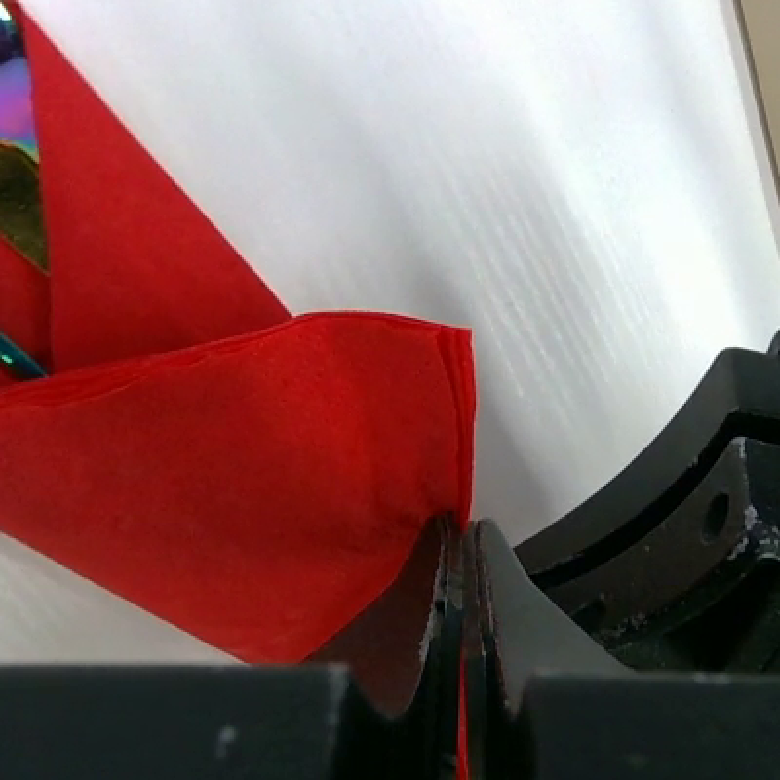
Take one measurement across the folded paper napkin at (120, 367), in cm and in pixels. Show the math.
Real size ≈ 7.3 cm
Opposite edges: (3, 530), (218, 232)
Size in the image = √((218 − 3)² + (530 − 232)²) = 367 px
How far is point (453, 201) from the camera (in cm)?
20.1
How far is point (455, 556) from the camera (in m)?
0.128
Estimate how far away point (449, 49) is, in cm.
19.9
